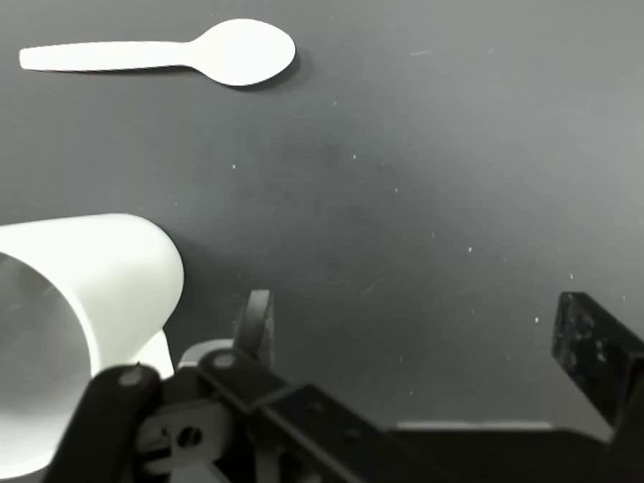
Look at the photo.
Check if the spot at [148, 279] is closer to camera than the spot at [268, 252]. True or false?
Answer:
True.
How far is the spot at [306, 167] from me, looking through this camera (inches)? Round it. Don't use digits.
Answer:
Eleven inches.
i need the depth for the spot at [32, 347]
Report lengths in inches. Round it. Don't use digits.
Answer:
Twelve inches.
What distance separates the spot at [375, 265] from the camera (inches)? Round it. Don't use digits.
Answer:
Twelve inches.
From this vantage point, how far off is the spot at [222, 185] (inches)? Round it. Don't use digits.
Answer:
Eleven inches.
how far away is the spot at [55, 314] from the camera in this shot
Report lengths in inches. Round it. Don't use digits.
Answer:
Twelve inches.
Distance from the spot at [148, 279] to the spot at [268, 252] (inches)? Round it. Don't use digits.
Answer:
Three inches.
